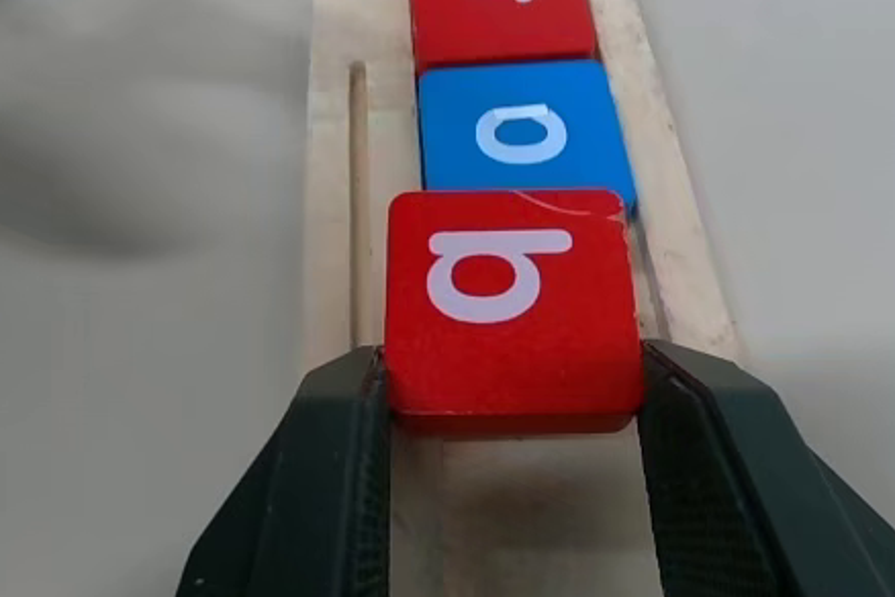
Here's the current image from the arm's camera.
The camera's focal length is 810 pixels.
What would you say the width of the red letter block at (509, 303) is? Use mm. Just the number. 30
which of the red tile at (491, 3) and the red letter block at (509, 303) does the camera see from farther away red tile
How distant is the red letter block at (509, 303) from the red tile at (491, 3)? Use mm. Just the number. 69
